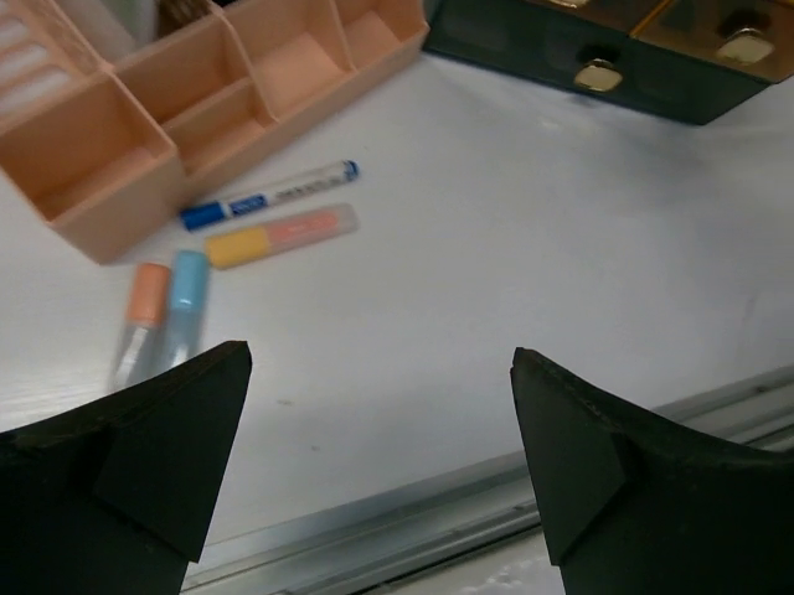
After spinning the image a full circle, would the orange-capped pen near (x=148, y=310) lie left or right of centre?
left

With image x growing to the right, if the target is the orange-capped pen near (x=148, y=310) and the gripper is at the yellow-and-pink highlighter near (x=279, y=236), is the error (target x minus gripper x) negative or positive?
negative

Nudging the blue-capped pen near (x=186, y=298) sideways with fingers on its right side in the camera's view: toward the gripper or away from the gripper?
away from the gripper

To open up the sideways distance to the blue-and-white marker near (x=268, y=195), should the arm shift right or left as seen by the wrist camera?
right

